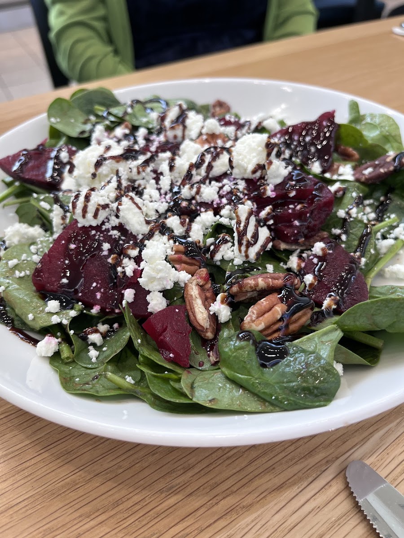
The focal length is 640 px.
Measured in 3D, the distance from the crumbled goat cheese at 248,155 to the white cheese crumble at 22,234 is 12 cm.
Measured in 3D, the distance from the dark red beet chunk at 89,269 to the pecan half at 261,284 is 8 cm.
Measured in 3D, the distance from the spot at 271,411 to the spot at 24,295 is 12 cm.
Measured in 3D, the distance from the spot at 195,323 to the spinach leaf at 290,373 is 5 cm.
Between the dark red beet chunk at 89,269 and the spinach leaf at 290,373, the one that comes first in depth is the spinach leaf.
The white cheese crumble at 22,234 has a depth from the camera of 31 cm.
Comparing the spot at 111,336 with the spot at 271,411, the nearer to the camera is the spot at 271,411.
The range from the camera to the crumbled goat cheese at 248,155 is 30 cm.
